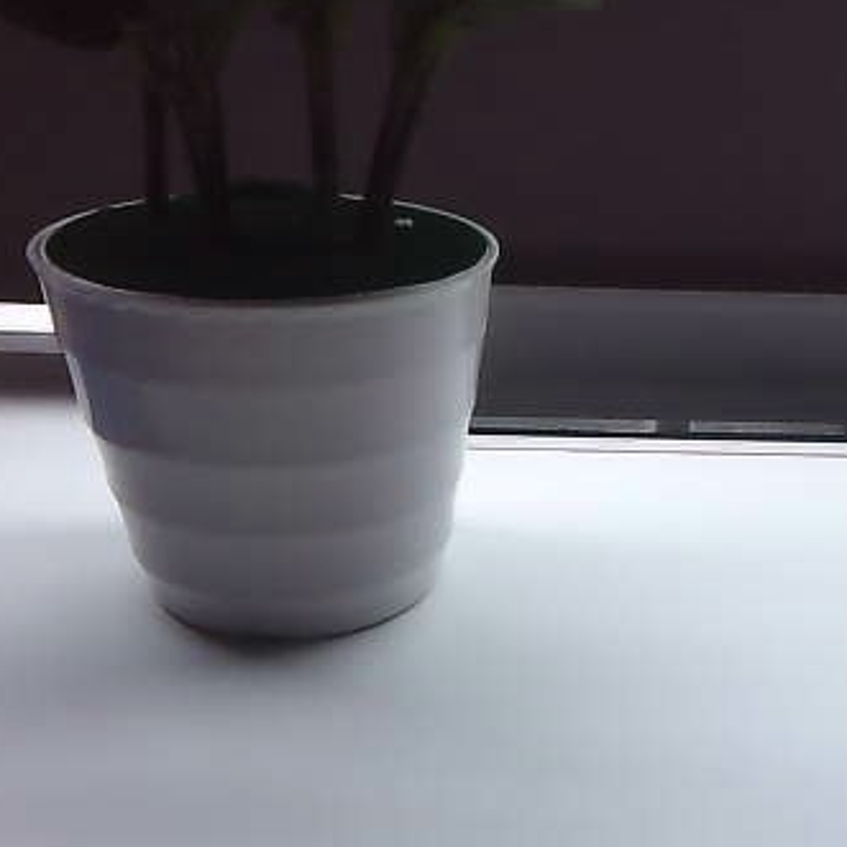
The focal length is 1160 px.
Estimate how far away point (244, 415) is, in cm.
37.6
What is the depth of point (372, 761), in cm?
37.7
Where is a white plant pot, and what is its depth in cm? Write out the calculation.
Position in the image: (282, 441)
Edge pixels: (90, 427), (463, 434)
Apparent size = sqrt((463 - 90)**2 + (434 - 427)**2) = 373 px
Real size ~ 12.8 cm
Distance = focal length * real size / apparent size = 1160 * 12.8 / 373 = 39.8 cm
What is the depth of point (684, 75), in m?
0.655
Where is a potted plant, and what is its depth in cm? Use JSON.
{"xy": [269, 344], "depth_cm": 36.1}
